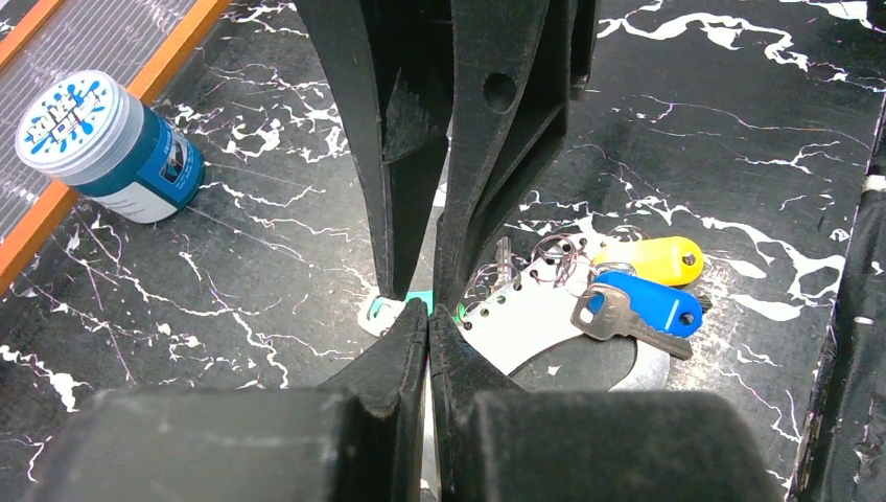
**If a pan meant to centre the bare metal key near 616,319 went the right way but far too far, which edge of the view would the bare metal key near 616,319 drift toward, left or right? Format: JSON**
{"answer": "left"}

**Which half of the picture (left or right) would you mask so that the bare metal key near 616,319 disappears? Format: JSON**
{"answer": "right"}

